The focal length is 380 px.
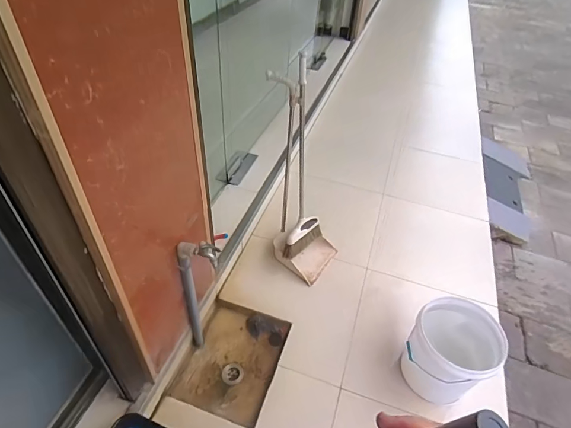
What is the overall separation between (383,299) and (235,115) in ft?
5.05

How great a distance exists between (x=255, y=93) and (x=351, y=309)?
4.981 ft

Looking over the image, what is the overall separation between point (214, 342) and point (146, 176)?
0.89 metres

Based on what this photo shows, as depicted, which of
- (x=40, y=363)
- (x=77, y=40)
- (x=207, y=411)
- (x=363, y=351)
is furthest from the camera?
(x=40, y=363)

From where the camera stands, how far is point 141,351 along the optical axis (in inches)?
43.35

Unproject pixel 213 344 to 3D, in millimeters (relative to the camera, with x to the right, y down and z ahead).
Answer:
(-294, 526, 1528)

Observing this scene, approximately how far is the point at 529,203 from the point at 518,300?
2.605ft

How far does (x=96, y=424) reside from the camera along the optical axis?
1142 mm

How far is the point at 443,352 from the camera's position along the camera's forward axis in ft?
4.44

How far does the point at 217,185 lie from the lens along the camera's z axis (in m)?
1.82

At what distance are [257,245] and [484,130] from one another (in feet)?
6.10

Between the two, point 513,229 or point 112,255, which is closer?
point 112,255

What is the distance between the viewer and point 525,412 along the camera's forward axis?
1.47 metres

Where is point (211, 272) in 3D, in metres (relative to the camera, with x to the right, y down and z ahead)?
(-0.293, 0.232, 1.486)

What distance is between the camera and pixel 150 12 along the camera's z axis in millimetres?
722

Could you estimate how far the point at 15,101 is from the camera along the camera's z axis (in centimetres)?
55.1

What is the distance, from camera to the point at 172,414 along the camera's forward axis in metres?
1.28

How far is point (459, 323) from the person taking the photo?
131.8cm

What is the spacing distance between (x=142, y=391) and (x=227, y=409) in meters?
0.33

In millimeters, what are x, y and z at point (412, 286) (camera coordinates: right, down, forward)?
(558, 316, 1673)

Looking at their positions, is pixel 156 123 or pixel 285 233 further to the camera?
pixel 285 233

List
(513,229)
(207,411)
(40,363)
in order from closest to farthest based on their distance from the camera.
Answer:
(207,411) → (40,363) → (513,229)

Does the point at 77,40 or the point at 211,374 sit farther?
the point at 211,374
